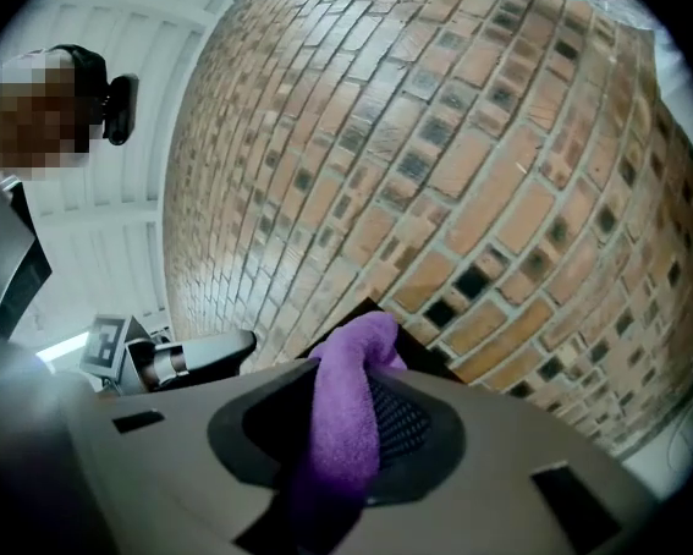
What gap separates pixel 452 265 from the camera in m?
0.270

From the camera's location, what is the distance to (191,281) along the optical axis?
83.3 cm

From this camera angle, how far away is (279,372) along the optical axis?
8.4cm

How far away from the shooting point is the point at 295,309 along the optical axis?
46.0cm

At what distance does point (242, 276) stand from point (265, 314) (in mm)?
147

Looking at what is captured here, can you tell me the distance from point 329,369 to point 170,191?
1.373 meters

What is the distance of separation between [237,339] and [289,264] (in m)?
0.275

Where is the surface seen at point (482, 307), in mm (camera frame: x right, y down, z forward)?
(220, 50, 263)

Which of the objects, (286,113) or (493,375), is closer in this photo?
(493,375)

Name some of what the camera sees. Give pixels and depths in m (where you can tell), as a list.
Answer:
- cloth [352,421]
- fridge [428,351]: 0.306 m

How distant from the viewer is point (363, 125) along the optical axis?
0.266 metres

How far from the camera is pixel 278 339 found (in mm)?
535

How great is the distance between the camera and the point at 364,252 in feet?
1.091

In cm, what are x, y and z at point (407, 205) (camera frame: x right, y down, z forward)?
(9.9, -11.4, 27.8)

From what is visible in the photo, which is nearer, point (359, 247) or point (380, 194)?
point (380, 194)

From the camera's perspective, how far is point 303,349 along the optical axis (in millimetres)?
488

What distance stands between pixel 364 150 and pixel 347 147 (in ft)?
0.117

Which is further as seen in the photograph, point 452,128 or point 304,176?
point 304,176
